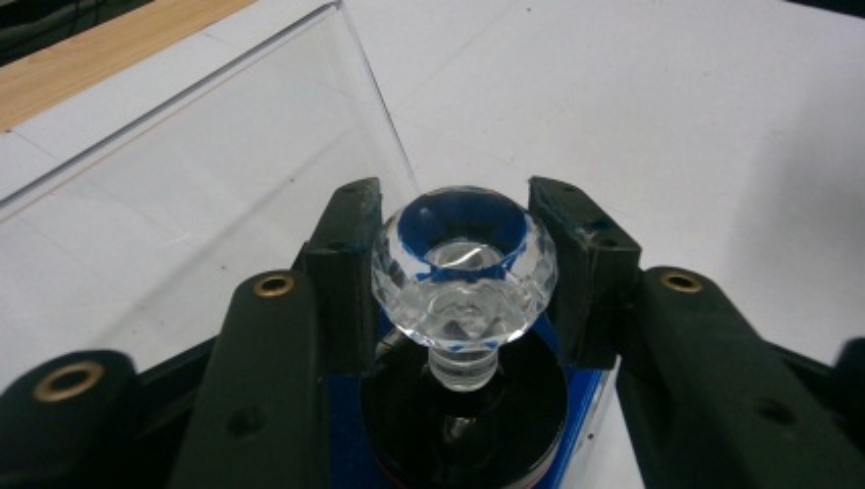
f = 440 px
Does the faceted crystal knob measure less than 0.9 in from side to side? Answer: no
